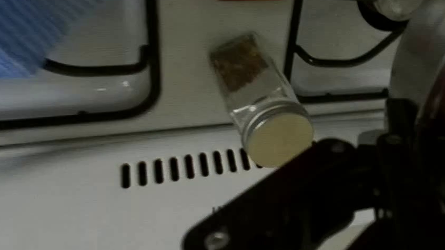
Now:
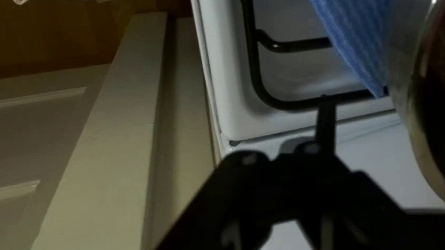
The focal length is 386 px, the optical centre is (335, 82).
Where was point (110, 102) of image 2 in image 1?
out of view
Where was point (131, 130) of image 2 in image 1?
out of view
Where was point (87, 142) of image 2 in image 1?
out of view
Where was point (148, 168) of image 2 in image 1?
out of view
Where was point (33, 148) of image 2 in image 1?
out of view
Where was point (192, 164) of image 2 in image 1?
out of view
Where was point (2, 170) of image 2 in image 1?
out of view
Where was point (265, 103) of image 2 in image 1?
out of view
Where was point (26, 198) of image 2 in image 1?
out of view
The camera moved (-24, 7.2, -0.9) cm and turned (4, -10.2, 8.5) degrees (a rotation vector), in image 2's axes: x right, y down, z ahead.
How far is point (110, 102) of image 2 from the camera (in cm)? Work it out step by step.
Same point in image 1: out of view, so can't triangulate
Depth by eye: about 56.1 cm
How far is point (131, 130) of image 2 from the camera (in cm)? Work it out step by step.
Same point in image 1: out of view, so can't triangulate
Depth by eye: about 49.0 cm
